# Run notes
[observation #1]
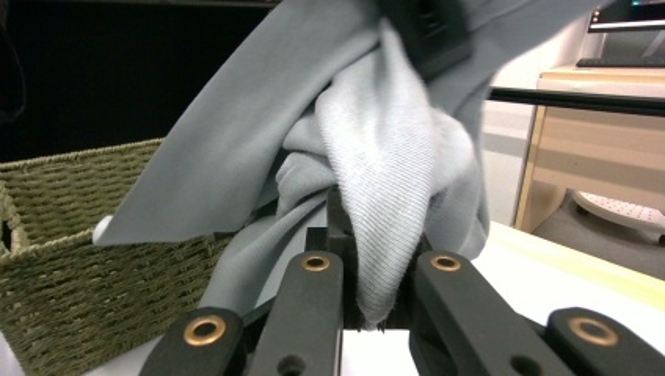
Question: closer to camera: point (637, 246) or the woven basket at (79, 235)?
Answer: The woven basket at (79, 235)

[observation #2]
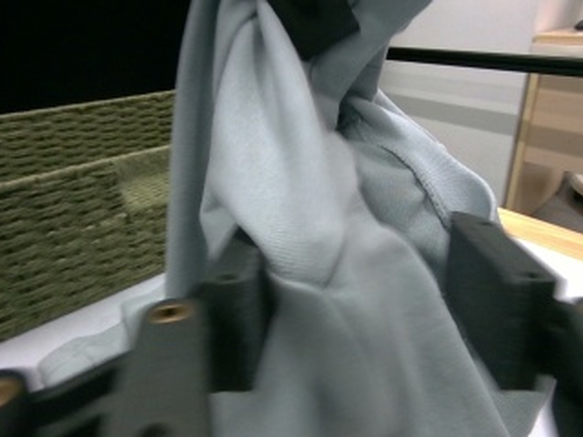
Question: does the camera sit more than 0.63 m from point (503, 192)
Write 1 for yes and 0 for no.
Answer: 1

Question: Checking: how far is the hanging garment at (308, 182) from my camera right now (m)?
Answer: About 0.094 m

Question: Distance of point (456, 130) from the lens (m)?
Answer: About 1.375 m

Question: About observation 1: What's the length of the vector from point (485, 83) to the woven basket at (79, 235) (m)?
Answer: About 0.281 m

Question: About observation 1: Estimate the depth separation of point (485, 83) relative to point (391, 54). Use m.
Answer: About 0.032 m

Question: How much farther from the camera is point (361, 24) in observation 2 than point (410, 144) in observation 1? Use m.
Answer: 0.031 m

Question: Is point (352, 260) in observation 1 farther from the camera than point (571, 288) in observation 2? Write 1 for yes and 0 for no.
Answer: 0

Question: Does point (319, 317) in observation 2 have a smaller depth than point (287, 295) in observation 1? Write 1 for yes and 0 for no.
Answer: 0

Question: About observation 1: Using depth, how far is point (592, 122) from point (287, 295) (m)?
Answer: About 1.342 m

